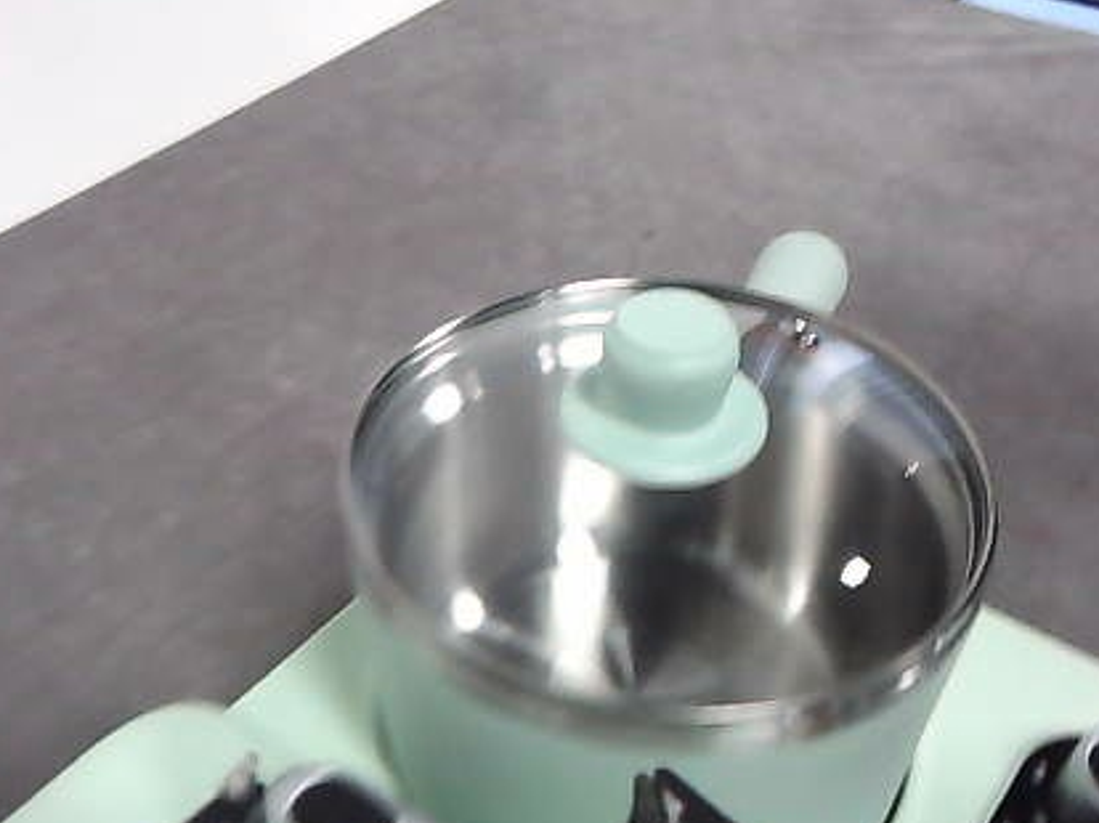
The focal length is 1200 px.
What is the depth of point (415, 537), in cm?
31.3
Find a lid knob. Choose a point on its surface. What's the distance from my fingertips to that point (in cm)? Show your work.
Where the fingertips would meet: pixel (465, 813), depth ~ 12.3 cm
Lid knob: pixel (667, 415), depth ~ 27.4 cm
Ahead = object depth - fingertip depth = 27.4 - 12.3 = 15.1 cm
Right of the fingertips ~ 4.7 cm
Down from the fingertips ~ -5.4 cm
Total distance = sqrt(ahead**2 + right**2 + down**2) = sqrt(15.1**2 + 4.7**2 + (-5.4)**2) = 16.7 cm
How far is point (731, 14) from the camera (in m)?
0.832
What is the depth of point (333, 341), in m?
0.587
